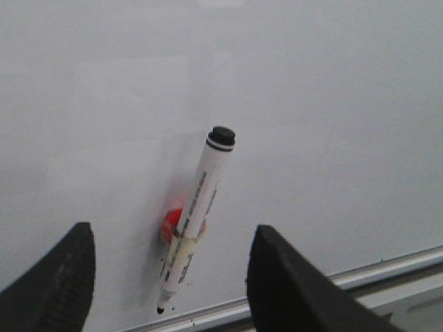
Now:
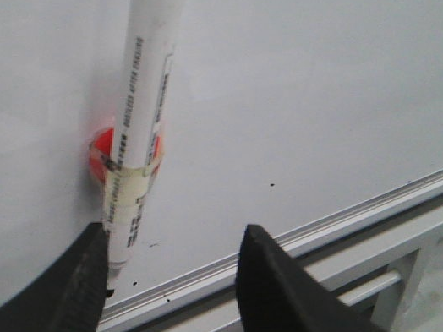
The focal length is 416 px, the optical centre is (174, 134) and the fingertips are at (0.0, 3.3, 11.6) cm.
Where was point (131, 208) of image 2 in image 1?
[184, 260]
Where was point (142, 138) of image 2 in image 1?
[197, 221]
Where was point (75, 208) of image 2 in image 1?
[147, 254]
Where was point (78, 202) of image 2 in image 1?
[149, 250]
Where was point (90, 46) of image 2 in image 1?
[174, 165]
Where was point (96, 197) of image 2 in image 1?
[162, 249]
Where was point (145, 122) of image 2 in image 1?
[201, 213]
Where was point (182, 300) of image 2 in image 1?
[205, 324]
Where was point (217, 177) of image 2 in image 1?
[239, 245]
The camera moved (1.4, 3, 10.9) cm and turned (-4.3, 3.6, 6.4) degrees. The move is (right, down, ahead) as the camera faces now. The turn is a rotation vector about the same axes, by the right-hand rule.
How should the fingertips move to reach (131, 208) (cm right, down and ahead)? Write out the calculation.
In image 1: (184, 260)
Lens distortion: small
Without the rotation = (184, 260) rotated by (4.3, -3.6, -6.4) degrees = (170, 226)
Disparity in x = 170 − 131 = 39 px
Pixels from centre = 170 − 174 = -4 px
Depth = (focal length × move right − pixels from centre × move ahead) ÷ disparity = (416 × 1.4 − (-4) × 10.9) ÷ 39 = (582.4 − (-43.6)) ÷ 39 = 626 ÷ 39 = 16.1 cm
Right of the camera = (x − centre x) × depth ÷ focal length = (131 − 174) × 16.1 ÷ 416 = -1.7 cm
Down from the camera = (y − centre y) × depth ÷ focal length = (208 − 134) × 16.1 ÷ 416 = 2.9 cm
Offset = (right, down, depth) − fingertips = (-1.7, 2.9, 16.1) − (0.0, 3.3, 11.6) = (-1.7, -0.4, 4.5) cm
Between the fingers? no
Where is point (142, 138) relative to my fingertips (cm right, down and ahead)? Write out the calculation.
In image 1: (197, 221)
Lens distortion: small
Without the rotation = (197, 221) rotated by (4.3, -3.6, -6.4) degrees = (178, 187)
Disparity in y = 187 − 138 = 49 px
Pixels from centre = 187 − 134 = 53 px
Depth = (focal length × move down − pixels from centre × move ahead) ÷ disparity = (416 × 3 − 53 × 10.9) ÷ 49 = (1248 − 577.7) ÷ 49 = 670.3 ÷ 49 = 13.7 cm
Right of the camera = (x − centre x) × depth ÷ focal length = (142 − 174) × 13.7 ÷ 416 = -1.1 cm
Down from the camera = (y − centre y) × depth ÷ focal length = (138 − 134) × 13.7 ÷ 416 = 0.1 cm
Offset = (right, down, depth) − fingertips = (-1.1, 0.1, 13.7) − (0.0, 3.3, 11.6) = (-1.1, -3.2, 2.1) cm
Between the fingers? no
